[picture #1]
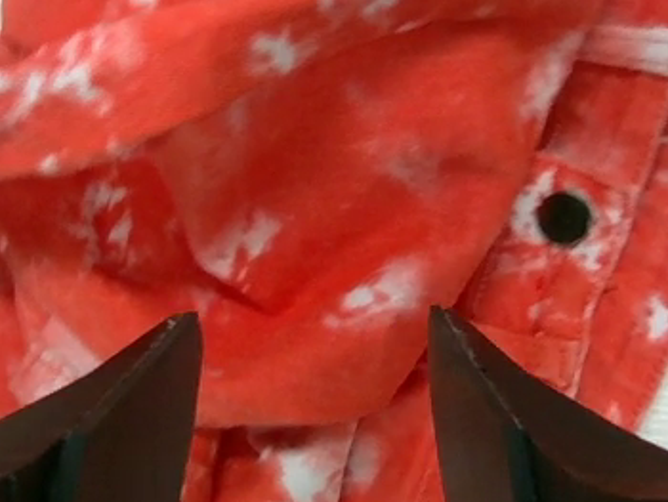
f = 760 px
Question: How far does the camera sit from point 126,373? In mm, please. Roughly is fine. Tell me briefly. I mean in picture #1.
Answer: Roughly 108 mm from the viewpoint.

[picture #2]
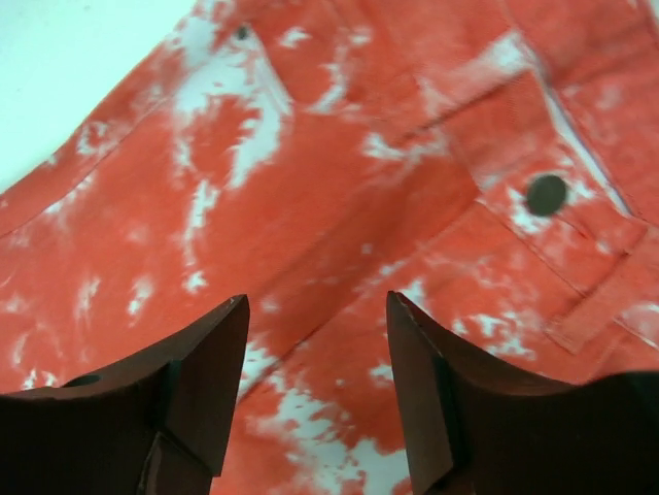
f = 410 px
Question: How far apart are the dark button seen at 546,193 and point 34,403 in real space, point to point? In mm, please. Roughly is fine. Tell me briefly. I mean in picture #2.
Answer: Around 196 mm, point to point.

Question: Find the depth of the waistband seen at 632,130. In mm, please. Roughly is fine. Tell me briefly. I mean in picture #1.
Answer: Roughly 238 mm from the viewpoint.

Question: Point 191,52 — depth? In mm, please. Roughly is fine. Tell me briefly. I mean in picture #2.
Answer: It's 248 mm away.

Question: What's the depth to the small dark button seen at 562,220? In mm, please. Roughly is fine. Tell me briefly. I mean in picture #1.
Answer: I'd say 246 mm.

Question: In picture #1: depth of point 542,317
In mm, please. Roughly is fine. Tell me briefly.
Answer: About 242 mm.

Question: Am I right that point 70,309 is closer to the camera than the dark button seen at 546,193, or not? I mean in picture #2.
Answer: no

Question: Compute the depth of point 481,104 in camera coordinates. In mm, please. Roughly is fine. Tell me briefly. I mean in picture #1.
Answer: Point 481,104 sits about 219 mm away.

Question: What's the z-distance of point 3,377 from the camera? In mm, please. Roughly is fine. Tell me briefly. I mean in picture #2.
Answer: 286 mm or so.

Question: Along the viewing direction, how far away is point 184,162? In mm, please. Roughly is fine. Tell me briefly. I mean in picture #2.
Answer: Maybe 252 mm.

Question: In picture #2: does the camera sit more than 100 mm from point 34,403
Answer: no

